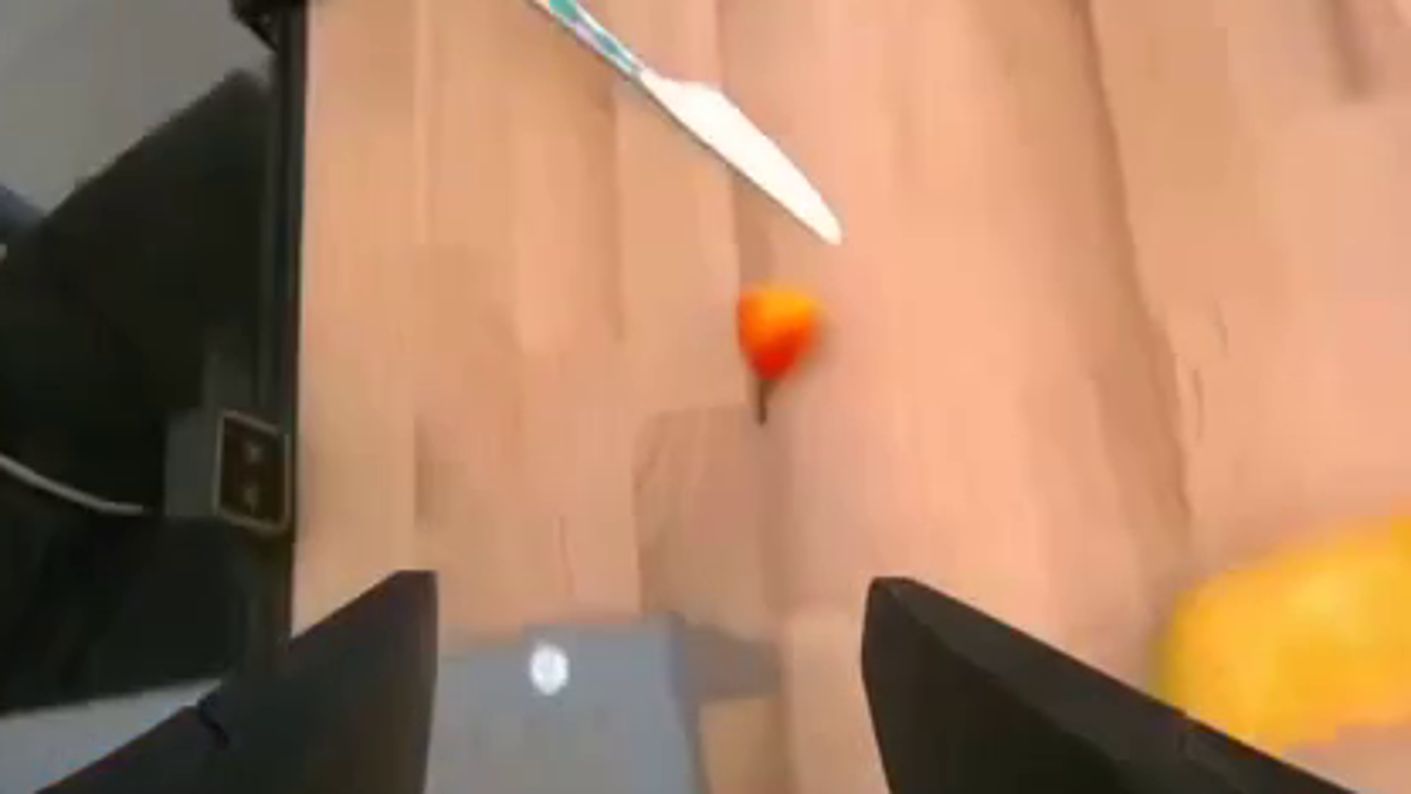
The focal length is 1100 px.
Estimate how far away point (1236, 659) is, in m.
0.31
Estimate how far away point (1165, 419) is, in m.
0.36
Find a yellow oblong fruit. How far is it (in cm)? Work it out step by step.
Pixel: (1402, 622)
Edge pixels: (1365, 527), (1404, 720)
Span in the image = sqrt((1404 - 1365)^2 + (720 - 527)^2) = 197 px
Real span ≈ 5.3 cm
Distance from the camera = focal length * real span / span in the image = 1100 * 5.3 / 197 = 29.6 cm
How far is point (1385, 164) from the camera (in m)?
0.36
